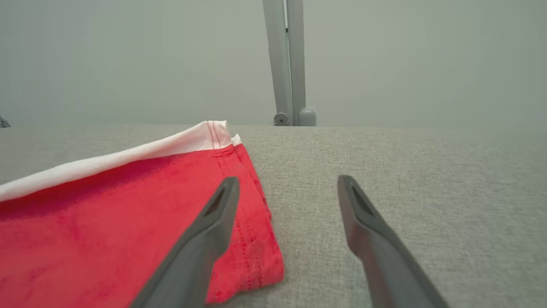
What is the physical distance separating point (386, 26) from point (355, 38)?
0.054 m

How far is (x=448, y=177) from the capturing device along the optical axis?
180 millimetres

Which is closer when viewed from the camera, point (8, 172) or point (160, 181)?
point (160, 181)

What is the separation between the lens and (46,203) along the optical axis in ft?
0.565

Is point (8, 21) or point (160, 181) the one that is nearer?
point (160, 181)

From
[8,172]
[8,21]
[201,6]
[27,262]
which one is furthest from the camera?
[8,21]

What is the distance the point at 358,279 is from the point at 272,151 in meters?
0.137

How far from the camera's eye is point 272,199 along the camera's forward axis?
17.7cm

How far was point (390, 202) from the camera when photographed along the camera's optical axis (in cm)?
16.5

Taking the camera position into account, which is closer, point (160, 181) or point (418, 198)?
point (418, 198)

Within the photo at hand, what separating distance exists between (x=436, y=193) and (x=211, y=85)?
0.521m

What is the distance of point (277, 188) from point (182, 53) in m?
0.486

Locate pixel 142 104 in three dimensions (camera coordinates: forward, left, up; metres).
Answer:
(0.660, 0.342, 0.130)

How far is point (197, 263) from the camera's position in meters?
0.070

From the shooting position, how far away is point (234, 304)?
11.9 cm

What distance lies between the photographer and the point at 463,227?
143 mm

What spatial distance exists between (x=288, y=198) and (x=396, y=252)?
0.110 m

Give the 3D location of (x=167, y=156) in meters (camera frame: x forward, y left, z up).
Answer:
(0.210, 0.089, -0.002)

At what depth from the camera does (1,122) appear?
844 mm

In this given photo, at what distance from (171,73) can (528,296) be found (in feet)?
2.134

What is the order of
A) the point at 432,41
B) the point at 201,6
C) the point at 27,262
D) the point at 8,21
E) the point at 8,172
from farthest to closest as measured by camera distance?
the point at 8,21 > the point at 201,6 > the point at 432,41 > the point at 8,172 > the point at 27,262

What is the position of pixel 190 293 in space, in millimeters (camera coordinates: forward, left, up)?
(63, 22, -36)

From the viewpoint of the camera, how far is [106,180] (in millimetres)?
188
